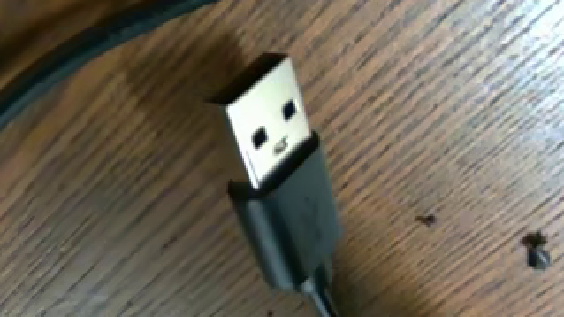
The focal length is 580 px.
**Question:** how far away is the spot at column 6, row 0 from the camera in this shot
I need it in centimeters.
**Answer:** 6.6 cm.

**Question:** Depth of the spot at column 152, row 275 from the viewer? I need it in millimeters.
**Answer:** 87 mm.

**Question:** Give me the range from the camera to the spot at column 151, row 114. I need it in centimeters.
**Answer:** 7.6 cm.

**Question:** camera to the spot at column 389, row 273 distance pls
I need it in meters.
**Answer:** 0.096 m.

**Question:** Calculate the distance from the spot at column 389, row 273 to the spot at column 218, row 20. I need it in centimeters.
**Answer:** 5.0 cm.

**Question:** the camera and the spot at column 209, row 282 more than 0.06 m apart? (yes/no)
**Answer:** Yes.

